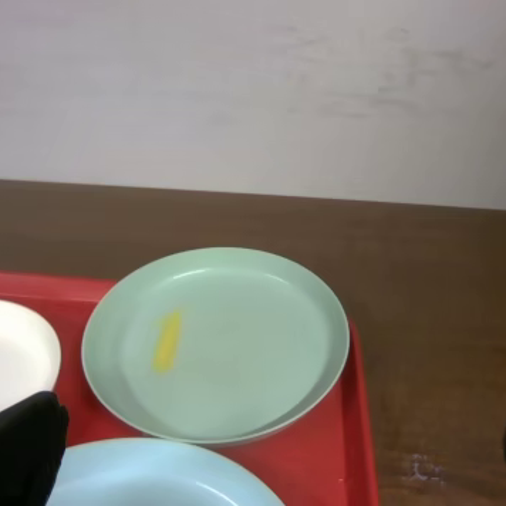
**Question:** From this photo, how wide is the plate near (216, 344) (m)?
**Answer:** Roughly 0.19 m

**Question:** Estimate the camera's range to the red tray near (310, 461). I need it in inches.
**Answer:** Roughly 11 in

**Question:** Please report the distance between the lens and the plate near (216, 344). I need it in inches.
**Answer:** Roughly 14 in

